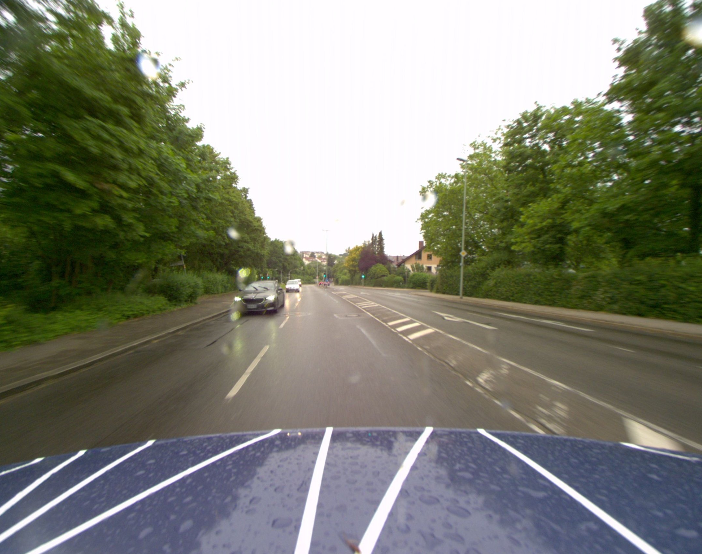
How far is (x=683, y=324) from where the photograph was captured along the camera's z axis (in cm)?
1055

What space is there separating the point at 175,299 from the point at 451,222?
22.9 meters

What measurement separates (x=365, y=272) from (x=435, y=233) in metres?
41.8

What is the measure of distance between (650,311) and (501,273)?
9003 mm

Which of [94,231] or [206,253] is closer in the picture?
[94,231]

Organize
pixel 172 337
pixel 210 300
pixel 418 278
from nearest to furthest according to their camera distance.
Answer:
pixel 172 337
pixel 210 300
pixel 418 278

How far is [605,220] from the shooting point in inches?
490

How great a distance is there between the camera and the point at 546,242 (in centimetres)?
1618

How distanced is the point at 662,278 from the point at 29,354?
1839 cm

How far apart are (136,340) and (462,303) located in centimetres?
1882

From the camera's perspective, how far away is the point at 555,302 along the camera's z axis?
51.5ft

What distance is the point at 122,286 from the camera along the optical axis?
522 inches

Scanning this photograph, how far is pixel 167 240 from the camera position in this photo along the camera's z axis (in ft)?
37.4

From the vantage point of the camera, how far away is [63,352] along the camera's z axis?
618 centimetres

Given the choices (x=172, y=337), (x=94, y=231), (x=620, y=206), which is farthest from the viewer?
(x=620, y=206)

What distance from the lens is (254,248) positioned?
2894 centimetres

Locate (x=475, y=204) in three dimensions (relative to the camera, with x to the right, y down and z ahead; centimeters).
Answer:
(968, -570, 2399)

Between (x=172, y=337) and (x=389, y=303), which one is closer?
(x=172, y=337)

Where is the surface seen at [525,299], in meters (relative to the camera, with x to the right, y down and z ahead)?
(9.97, 1.28, 17.84)

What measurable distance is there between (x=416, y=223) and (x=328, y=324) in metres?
30.2

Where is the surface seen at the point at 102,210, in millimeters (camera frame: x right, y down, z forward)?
(-6700, -1780, 7477)

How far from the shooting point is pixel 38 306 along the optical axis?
9.91 metres

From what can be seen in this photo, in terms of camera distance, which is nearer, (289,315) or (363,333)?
(363,333)
